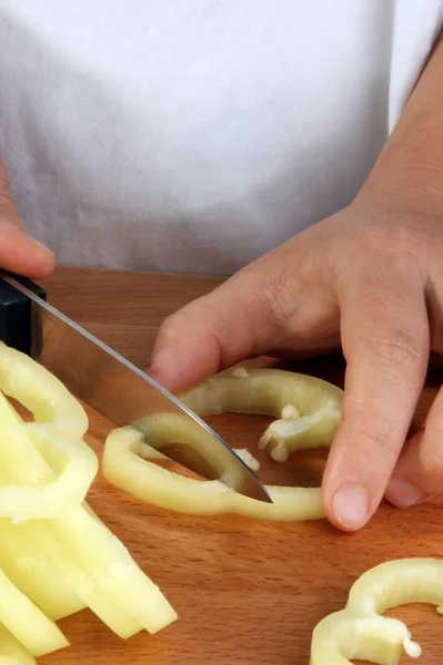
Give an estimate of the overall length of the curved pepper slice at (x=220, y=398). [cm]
6.8 centimeters.

